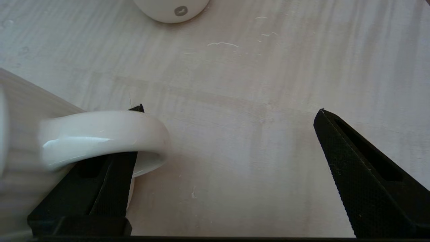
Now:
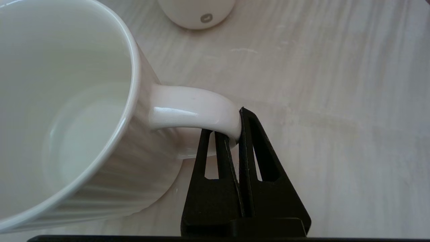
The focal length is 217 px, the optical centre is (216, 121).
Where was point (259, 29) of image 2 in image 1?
[239, 21]
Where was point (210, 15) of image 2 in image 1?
[184, 8]
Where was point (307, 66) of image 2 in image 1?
[288, 60]
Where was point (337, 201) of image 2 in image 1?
[318, 201]
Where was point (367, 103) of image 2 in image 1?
[351, 98]
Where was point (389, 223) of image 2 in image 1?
hidden
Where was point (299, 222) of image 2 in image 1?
on the gripper
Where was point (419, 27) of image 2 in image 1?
[406, 15]
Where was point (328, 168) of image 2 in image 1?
[308, 168]
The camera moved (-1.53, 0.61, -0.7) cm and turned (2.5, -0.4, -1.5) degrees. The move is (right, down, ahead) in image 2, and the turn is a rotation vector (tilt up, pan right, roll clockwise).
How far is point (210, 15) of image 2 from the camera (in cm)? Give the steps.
In image 1: (184, 8)
Lens distortion: small
Corrected for the turn = (184, 8) rotated by (-2.5, 0.4, 1.5) degrees = (189, 19)
Parallax in x = 189 - 210 = -21 px
Pixels from centre = 189 - 216 = -27 px
Depth = (focal length · move right - pixels from centre · move ahead) / parallax = (217 · (-1.53) - (-27) · (-0.7)) / (-21) = (-332.01 - 18.9) / (-21) = -350.91 / (-21) = 16.7 cm
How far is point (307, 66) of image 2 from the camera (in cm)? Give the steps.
In image 1: (288, 60)
Lens distortion: small
Corrected for the turn = (288, 60) rotated by (-2.5, 0.4, 1.5) degrees = (290, 72)
Parallax in x = 290 - 307 = -17 px
Pixels from centre = 290 - 216 = 74 px
Depth = (focal length · move right - pixels from centre · move ahead) / parallax = (217 · (-1.53) - 74 · (-0.7)) / (-17) = (-332.01 - (-51.8)) / (-17) = -280.21 / (-17) = 16.5 cm
